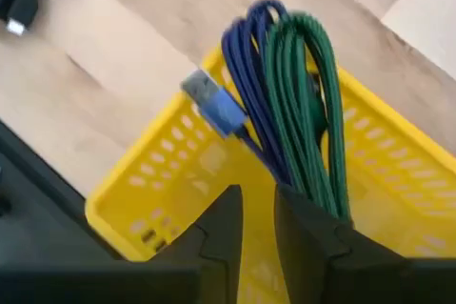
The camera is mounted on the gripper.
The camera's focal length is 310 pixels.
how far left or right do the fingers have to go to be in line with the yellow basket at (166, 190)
Left 4.5 cm

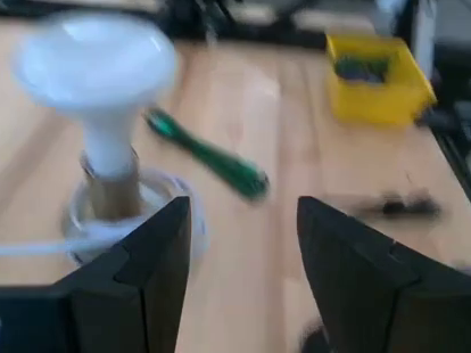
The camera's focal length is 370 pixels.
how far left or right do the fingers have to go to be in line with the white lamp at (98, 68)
Left 7.5 cm

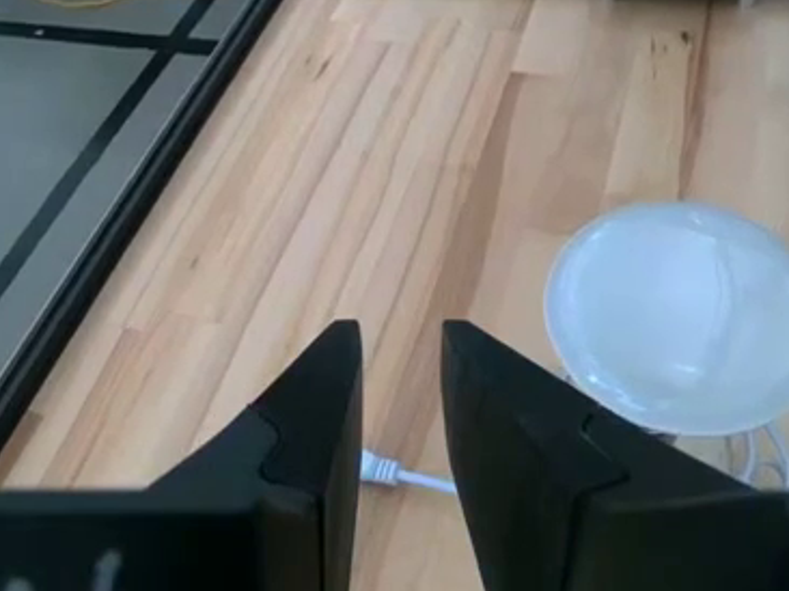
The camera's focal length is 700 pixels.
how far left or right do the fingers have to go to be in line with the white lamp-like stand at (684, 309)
Right 11.1 cm

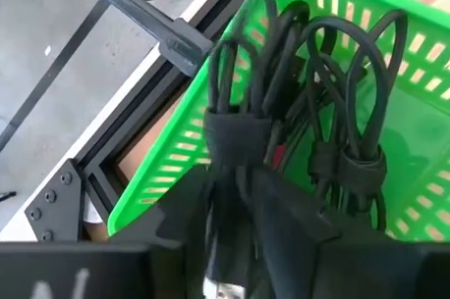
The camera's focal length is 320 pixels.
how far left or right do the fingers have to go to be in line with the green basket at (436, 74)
Right 8.6 cm

